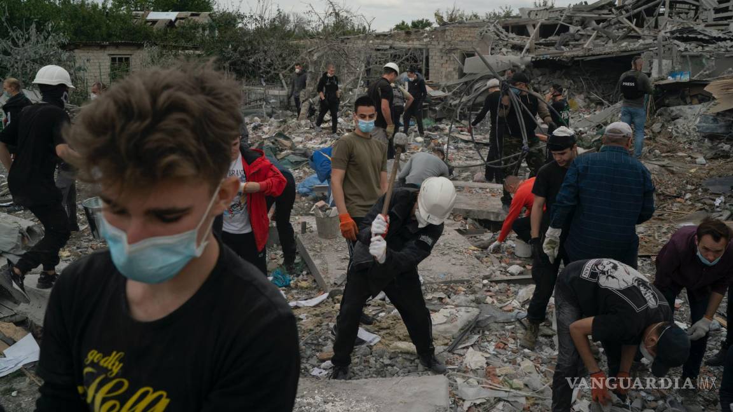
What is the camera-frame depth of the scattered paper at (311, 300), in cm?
521.9
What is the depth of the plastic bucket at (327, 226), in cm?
638.7
